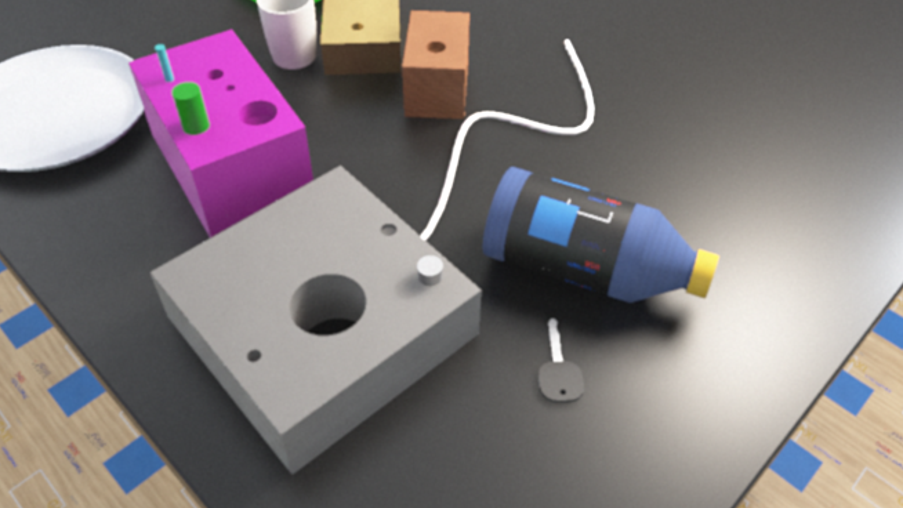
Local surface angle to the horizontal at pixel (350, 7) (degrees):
0
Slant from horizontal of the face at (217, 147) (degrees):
0
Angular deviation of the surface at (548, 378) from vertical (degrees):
90
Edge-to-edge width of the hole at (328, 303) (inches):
2
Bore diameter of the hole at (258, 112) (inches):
1
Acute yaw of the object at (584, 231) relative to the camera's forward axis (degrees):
68
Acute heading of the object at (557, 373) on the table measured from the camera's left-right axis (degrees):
88
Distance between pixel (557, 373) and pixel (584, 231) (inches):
4
